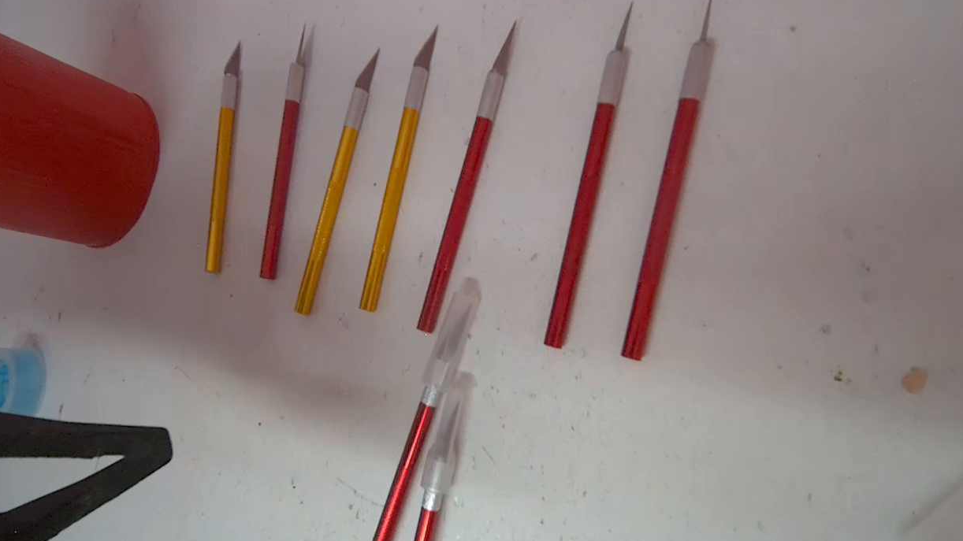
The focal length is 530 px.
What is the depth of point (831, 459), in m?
0.173
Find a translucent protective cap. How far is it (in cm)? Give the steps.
Pixel: (455, 328)
Edges: (435, 388), (470, 278)
Span in the image = sqrt((470 - 435)**2 + (388 - 278)**2) = 115 px
Real span ~ 4.9 cm
Distance from the camera = focal length * real span / span in the image = 530 * 4.9 / 115 = 22.6 cm
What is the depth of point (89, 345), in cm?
36.3
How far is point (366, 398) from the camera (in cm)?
25.7
